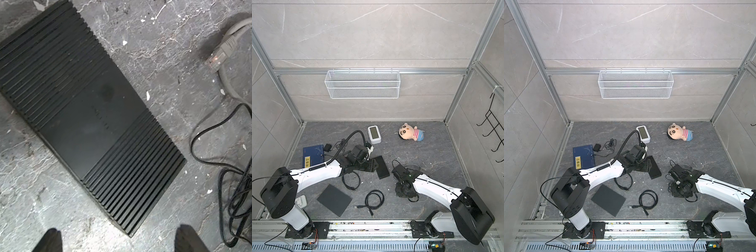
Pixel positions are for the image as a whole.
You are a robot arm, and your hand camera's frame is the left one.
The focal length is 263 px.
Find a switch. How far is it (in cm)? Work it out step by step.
Location: (81, 116)
Edges: (20, 28), (152, 207)
Size in pixels = sqrt((152 - 20)**2 + (207 - 28)**2) = 222 px
Real size ~ 13.7 cm
Distance from the camera = focal length * real size / size in pixels = 263 * 13.7 / 222 = 16.2 cm
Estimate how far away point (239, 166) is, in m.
0.256
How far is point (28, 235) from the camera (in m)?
0.170
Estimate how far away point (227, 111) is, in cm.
25.6
